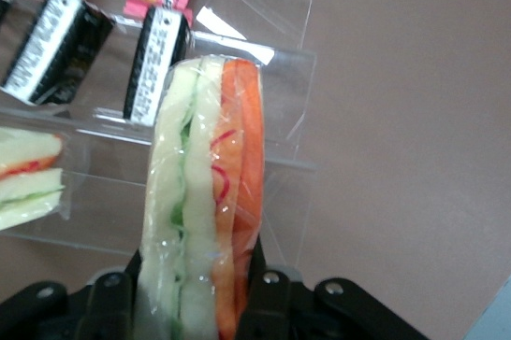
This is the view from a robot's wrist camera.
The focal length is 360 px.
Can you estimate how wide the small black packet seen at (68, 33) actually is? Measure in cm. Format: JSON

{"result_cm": 4.7}

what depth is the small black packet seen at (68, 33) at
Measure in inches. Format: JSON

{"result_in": 8.8}

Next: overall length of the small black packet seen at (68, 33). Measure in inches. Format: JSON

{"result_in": 2.9}

